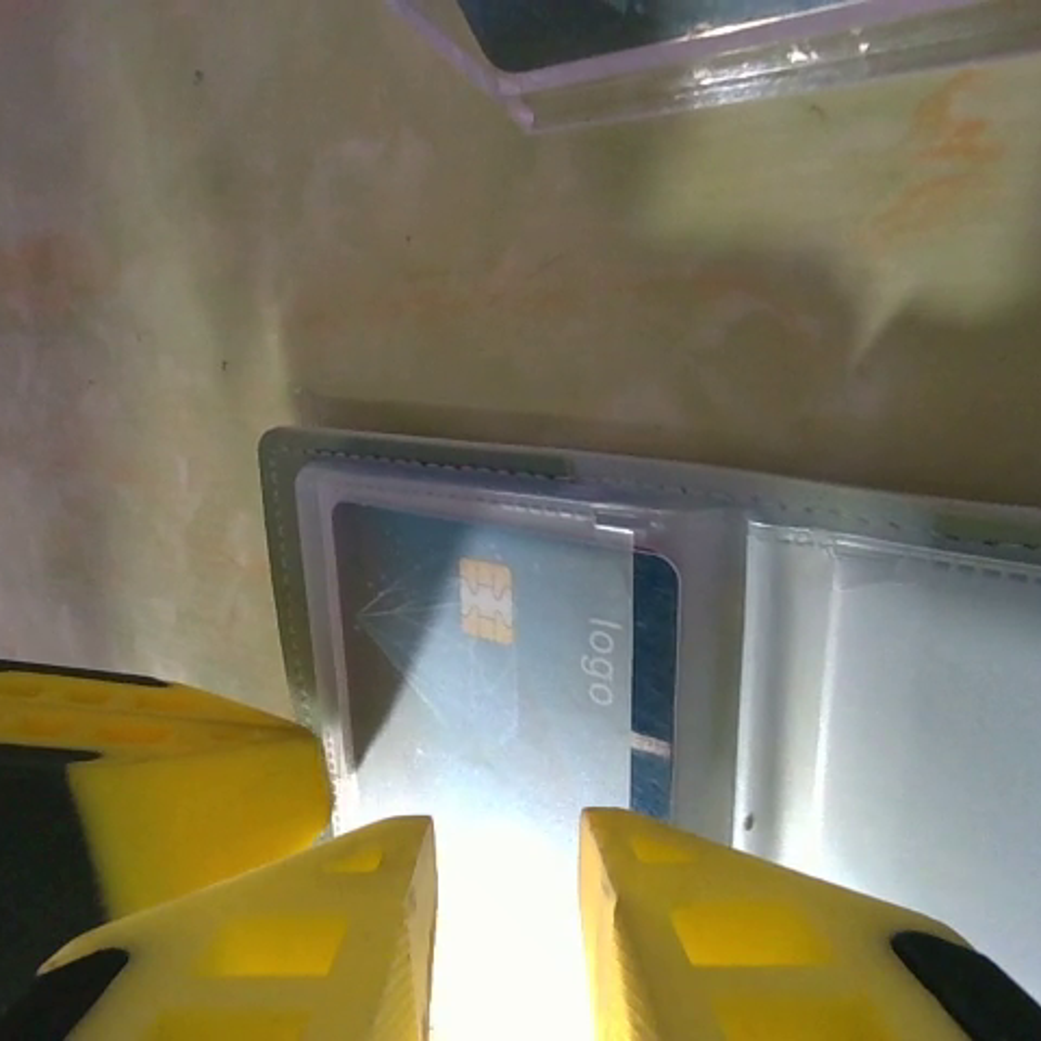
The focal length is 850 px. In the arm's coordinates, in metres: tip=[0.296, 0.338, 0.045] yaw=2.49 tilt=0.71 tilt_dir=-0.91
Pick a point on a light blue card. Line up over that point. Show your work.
Light blue card: pixel (486, 673)
Going straight down, the gripper lands at: (608, 772)
Gap right in the image ≈ -0.019 m
Gap up in the image ≈ 0.009 m
Image right, in the arm's axes = (cos(yaw), sin(yaw)) = (cos(2.49), sin(2.49)) = (-0.795, 0.606)
Image up, in the arm's axes = (-sin(yaw), cos(yaw)) = (-0.606, -0.795)
Move = gap right × image right + gap up × image up = -0.019 × (-0.795, 0.606) + 0.009 × (-0.606, -0.795) = (0.010, -0.019) m
Target = tip + move = (0.296, 0.338) + (0.010, -0.019) = (0.306, 0.319) m
Length of the move = √(0.010² + (-0.019)²) = 0.021 m
Lined up already (within 0.02 m)? 0.021 ≥ 0.02, so no
